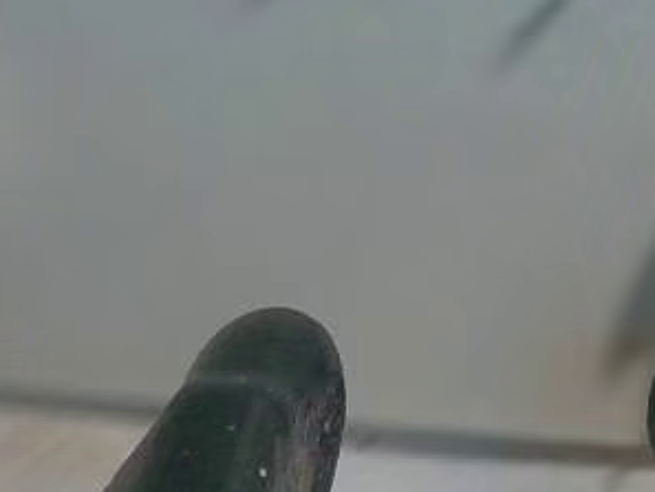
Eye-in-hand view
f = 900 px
* **farther from viewpoint the surface at <501, 89> vs the surface at <570, 378>:** The surface at <570, 378>
* **range to the surface at <102, 98>:** 21.1 cm
* **sensor-to-surface at <649, 109> distance:** 23.4 cm
* **nearest to cam (the surface at <184, 418>|the surface at <298, 221>):** The surface at <184, 418>
* **the surface at <27, 329> distance from viewpoint:** 22.9 cm
* **Euclidean the surface at <501, 89>–the surface at <570, 378>:** 9.1 cm
* **Distance (the surface at <649, 109>, the surface at <27, 329>):** 16.9 cm
